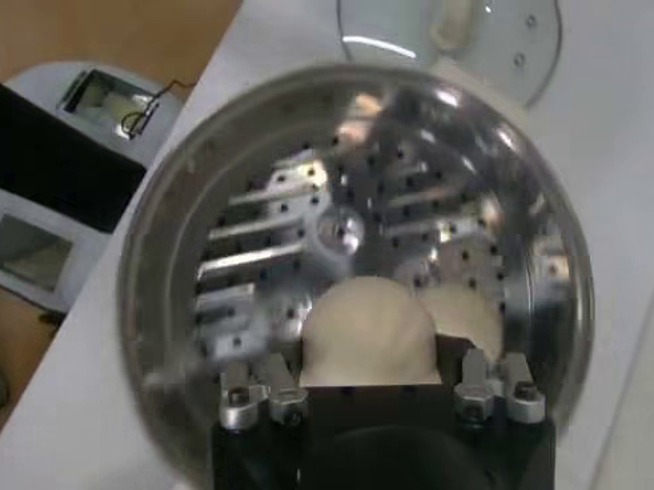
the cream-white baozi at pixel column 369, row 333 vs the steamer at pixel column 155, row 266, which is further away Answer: The steamer is the farther one.
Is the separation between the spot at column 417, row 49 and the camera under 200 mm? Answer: No.
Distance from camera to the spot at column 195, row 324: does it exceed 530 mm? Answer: No.
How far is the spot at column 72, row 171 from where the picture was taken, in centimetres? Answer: It's 89.8 cm away.
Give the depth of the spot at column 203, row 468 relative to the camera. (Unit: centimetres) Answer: Approximately 26.6 cm.
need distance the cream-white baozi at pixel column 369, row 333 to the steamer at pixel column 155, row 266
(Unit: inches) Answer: Straight line: 6.3 in.
